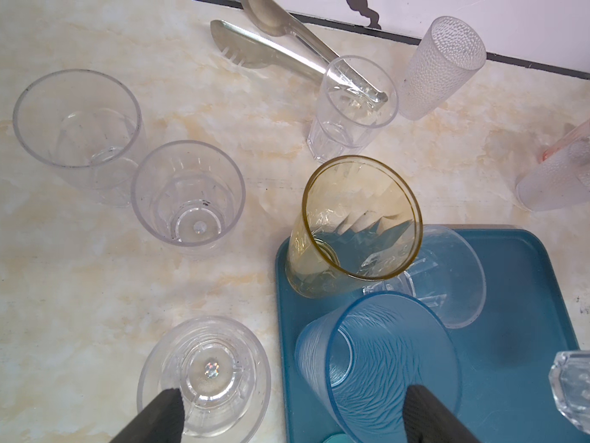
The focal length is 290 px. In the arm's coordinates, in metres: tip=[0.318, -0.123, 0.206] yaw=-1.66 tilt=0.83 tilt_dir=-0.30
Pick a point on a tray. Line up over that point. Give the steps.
Tray: at (508, 345)
Where the gripper would land: (245, 371)
Gap right in the image ≈ 0.312 m
Gap up in the image ≈ 0.022 m
Image right, in the arm's axes = (cos(yaw), sin(yaw)) = (cos(-1.66), sin(-1.66)) = (-0.089, -0.996)
Image up, in the arm's axes = (-sin(yaw), cos(yaw)) = (0.996, -0.089)
Move = gap right * image right + gap up * image up = 0.312 * (-0.089, -0.996) + 0.022 * (0.996, -0.089) = (-0.006, -0.313) m
Goal = tip + move = (0.318, -0.123) + (-0.006, -0.313) = (0.312, -0.436) m
Distance to move = sqrt((-0.006)^2 + (-0.313)^2) = 0.313 m
Lined up already (within 0.02 m)? 0.313 >= 0.02, so no
